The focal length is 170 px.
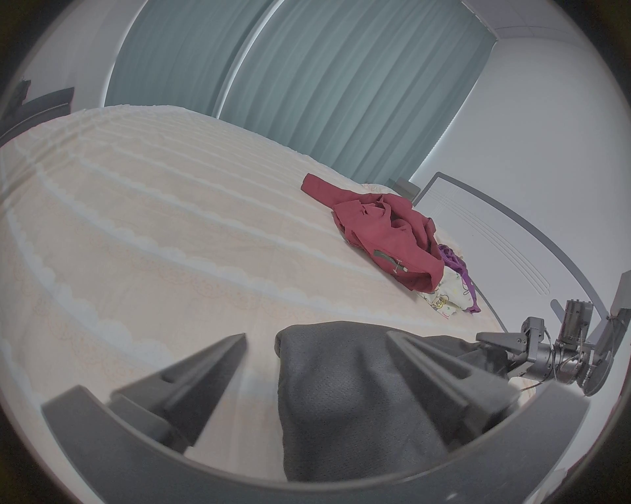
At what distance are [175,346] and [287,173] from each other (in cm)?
47.9

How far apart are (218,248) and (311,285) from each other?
0.100 metres

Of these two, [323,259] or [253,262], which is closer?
[253,262]

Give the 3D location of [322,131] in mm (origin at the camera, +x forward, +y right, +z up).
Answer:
(1191, 63, 966)

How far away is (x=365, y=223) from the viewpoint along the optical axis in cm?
26.7

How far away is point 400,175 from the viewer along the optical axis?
1456 mm

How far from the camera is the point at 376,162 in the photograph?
138.4 centimetres

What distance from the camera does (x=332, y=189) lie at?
1.215 feet

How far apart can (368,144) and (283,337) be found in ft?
5.214

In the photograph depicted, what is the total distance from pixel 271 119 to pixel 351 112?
0.627 m

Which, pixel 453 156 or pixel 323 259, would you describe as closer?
pixel 323 259

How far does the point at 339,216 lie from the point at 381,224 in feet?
0.307

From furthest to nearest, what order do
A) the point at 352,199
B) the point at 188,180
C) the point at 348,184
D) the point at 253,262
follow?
the point at 348,184, the point at 352,199, the point at 188,180, the point at 253,262

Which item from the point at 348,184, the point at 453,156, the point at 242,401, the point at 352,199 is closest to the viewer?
the point at 242,401

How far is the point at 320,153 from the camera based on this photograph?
1.303m

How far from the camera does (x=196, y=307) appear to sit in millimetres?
101

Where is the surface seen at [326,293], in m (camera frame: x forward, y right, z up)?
(0.176, 0.012, -0.044)

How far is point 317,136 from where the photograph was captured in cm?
121.7

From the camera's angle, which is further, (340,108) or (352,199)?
(340,108)

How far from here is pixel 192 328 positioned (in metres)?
0.089

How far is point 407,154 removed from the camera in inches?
51.91

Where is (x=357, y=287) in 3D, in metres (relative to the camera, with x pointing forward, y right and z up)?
(0.208, 0.053, -0.045)

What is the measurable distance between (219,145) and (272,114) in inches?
40.61
